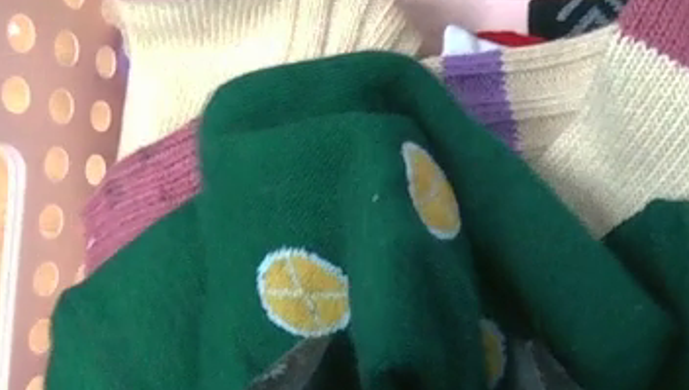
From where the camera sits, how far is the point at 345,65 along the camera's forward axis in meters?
0.156

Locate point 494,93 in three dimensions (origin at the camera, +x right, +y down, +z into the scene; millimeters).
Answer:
(33, -22, 182)

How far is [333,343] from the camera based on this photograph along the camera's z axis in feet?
0.460

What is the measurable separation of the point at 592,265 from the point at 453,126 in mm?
35

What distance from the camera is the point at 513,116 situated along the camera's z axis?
0.180 meters

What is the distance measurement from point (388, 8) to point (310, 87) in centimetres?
4.6

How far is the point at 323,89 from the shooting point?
0.511ft

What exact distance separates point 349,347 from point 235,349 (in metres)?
0.022

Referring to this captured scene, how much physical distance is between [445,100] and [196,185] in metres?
0.054

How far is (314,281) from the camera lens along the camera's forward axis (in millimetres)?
147

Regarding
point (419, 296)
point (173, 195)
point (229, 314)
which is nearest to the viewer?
point (419, 296)

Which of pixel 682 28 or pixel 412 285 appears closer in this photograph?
pixel 412 285

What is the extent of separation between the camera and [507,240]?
14.2cm

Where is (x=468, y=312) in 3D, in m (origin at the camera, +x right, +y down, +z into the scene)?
(0.020, 0.019, 0.132)

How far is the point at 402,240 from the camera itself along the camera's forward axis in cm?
13.1

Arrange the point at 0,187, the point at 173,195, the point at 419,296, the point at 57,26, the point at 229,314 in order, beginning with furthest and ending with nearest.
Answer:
the point at 0,187 → the point at 57,26 → the point at 173,195 → the point at 229,314 → the point at 419,296

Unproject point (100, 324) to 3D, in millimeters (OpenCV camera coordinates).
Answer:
(-47, 26, 170)

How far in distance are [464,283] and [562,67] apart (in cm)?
6.4

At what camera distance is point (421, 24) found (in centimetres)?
23.5

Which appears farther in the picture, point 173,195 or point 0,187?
point 0,187

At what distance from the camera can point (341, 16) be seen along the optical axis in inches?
7.45

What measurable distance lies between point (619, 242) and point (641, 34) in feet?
0.132

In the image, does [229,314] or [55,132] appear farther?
[55,132]
